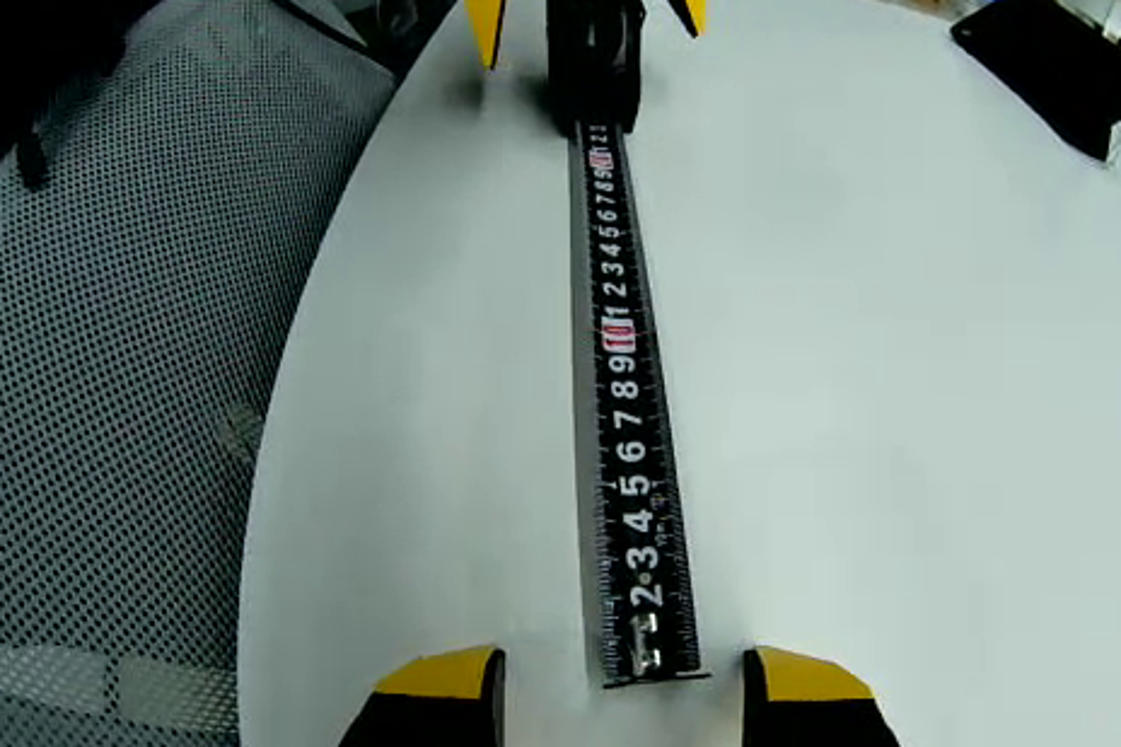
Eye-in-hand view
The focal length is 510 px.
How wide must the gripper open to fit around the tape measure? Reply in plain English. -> In reality, the tape measure is 2.4 centimetres wide.
